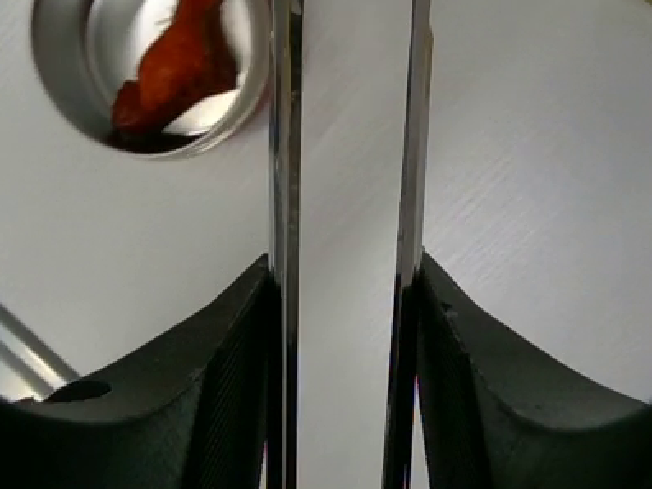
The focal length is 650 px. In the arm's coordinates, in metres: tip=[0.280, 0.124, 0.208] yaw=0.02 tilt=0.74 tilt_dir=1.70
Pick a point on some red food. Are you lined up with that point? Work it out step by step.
Red food: pixel (189, 66)
Going straight down, the gripper lands at: (384, 161)
Offset right in the image ≈ -0.088 m
Offset up in the image ≈ 0.049 m
Image right, in the arm's axes = (cos(yaw), sin(yaw)) = (cos(0.02), sin(0.02)) = (1.000, 0.020)
Image up, in the arm's axes = (-sin(yaw), cos(yaw)) = (-0.020, 1.000)
Move = offset right × image right + offset up × image up = -0.088 × (1.000, 0.020) + 0.049 × (-0.020, 1.000) = (-0.089, 0.047) m
Target = tip + move = (0.280, 0.124) + (-0.089, 0.047) = (0.191, 0.171) m
Distance to move = √((-0.089)² + 0.047²) = 0.101 m
Lined up (within 0.02 m)? 0.101 ≥ 0.02, so no
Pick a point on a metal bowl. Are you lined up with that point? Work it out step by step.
Metal bowl: pixel (105, 0)
Going straight down, the gripper lands at: (384, 161)
Offset right in the image ≈ -0.144 m
Offset up in the image ≈ 0.083 m
Image right, in the arm's axes = (cos(yaw), sin(yaw)) = (cos(0.02), sin(0.02)) = (1.000, 0.020)
Image up, in the arm's axes = (-sin(yaw), cos(yaw)) = (-0.020, 1.000)
Move = offset right × image right + offset up × image up = -0.144 × (1.000, 0.020) + 0.083 × (-0.020, 1.000) = (-0.146, 0.080) m
Target = tip + move = (0.280, 0.124) + (-0.146, 0.080) = (0.134, 0.204) m
Distance to move = √((-0.146)² + 0.080²) = 0.166 m
Lined up (within 0.02 m)? 0.166 ≥ 0.02, so no
